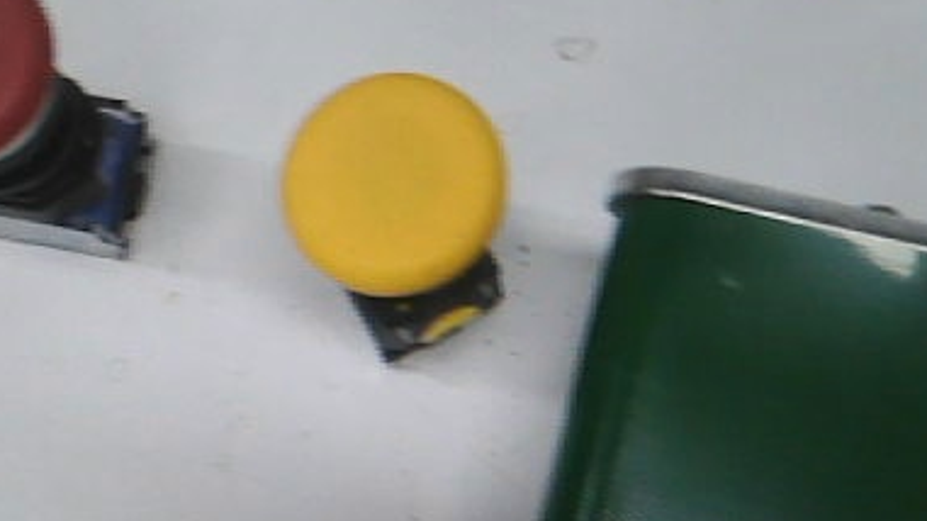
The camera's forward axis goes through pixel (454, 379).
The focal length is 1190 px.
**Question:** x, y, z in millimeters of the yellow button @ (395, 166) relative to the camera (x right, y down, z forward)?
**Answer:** [-10, -36, 199]

